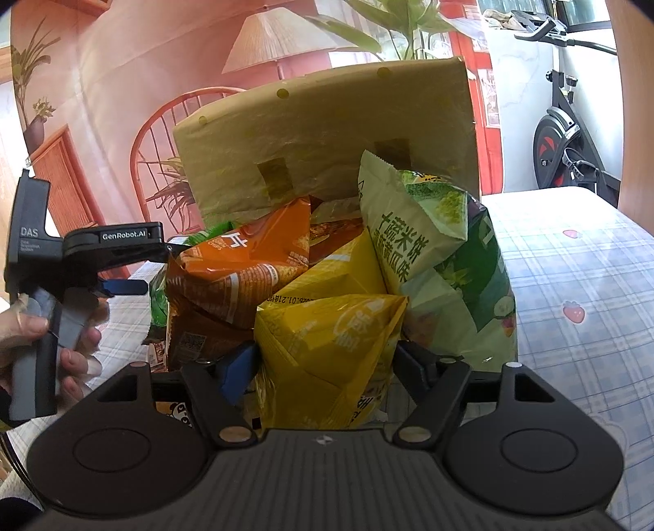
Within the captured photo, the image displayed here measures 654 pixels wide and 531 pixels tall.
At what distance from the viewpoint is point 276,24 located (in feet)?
1.536

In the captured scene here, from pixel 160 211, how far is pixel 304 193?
544mm

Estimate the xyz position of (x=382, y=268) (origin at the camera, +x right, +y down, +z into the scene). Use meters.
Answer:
(0.029, -0.002, 0.152)

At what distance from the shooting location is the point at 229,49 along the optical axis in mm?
487

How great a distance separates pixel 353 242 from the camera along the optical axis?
0.162 m

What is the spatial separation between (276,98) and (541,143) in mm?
1492

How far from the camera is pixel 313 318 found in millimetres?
114

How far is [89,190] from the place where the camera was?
0.593 meters

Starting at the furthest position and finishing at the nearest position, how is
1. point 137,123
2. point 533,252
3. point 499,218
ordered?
point 137,123 → point 499,218 → point 533,252

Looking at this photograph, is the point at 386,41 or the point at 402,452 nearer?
the point at 402,452

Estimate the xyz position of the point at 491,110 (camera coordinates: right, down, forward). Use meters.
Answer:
(0.403, -0.389, 0.580)

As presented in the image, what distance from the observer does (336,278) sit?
0.464 ft

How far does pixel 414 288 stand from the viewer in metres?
0.132

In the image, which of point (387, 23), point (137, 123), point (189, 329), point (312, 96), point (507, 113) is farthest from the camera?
point (507, 113)

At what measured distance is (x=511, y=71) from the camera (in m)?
1.101

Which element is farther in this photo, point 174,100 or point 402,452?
point 174,100

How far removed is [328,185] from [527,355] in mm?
227

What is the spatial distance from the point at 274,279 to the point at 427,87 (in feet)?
0.627

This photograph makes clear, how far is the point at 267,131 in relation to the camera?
25.4cm

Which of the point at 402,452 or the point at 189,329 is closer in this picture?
the point at 402,452

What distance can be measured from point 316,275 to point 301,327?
3.5 centimetres

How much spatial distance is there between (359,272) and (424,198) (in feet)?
0.156

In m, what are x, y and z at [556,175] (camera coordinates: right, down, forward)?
(1.039, -0.432, 1.026)
